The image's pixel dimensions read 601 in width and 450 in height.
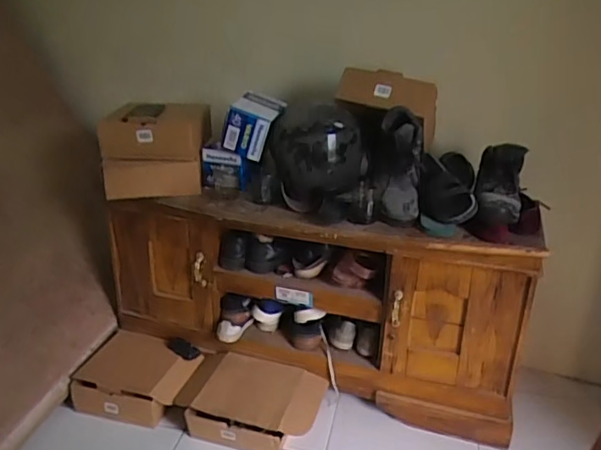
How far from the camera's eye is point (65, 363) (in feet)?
4.891

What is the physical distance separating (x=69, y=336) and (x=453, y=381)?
3.478 feet

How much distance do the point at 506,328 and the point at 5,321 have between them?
1270 mm

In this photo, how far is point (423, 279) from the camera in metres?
1.303

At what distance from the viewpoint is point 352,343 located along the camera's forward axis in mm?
1508

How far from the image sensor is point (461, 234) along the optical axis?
48.60 inches

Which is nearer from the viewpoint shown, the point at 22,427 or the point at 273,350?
the point at 22,427

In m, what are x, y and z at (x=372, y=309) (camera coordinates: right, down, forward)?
(0.184, 0.217, 1.394)

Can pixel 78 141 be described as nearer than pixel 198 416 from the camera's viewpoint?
No

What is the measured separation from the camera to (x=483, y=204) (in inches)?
47.97

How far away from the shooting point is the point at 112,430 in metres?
1.429

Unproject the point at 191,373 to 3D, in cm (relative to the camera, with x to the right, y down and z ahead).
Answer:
(-30.0, 40.7, 149.3)

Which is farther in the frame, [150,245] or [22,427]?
[150,245]

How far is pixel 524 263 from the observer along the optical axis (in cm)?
121.8

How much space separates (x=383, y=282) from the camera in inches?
53.62

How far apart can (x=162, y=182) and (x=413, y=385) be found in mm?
840

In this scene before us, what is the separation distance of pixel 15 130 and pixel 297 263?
83.2 centimetres

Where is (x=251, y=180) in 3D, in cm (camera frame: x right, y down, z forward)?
(-12.6, -11.3, 139.1)

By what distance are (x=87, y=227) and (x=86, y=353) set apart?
38.2 centimetres

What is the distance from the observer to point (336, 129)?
1292mm

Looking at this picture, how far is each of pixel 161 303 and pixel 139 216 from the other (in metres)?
0.301
